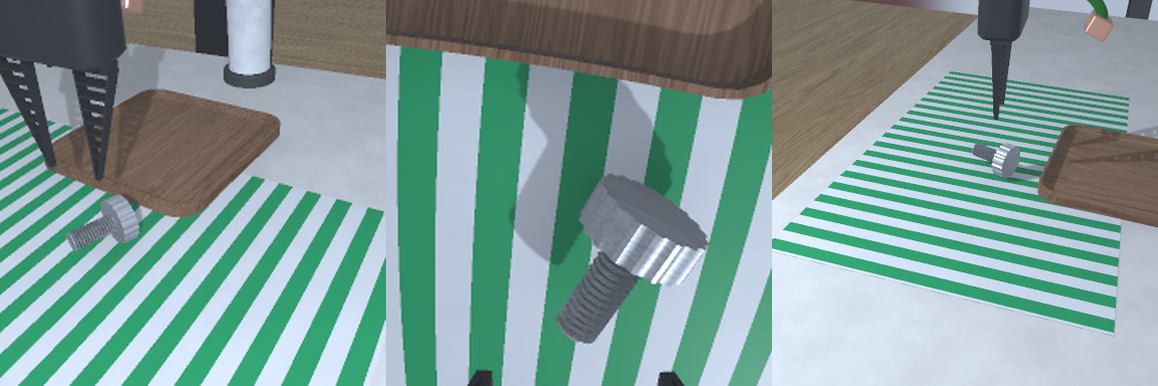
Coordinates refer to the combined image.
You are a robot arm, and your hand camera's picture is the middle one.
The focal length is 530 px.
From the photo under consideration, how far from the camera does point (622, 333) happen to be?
24.8cm

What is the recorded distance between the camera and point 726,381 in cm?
26.3

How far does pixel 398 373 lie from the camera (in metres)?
0.26

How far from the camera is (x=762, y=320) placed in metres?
0.25

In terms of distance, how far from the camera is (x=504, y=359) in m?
0.25

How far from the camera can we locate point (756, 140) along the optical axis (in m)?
0.21

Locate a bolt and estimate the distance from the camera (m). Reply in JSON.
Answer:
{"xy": [631, 242], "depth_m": 0.177}

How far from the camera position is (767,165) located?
0.21 meters
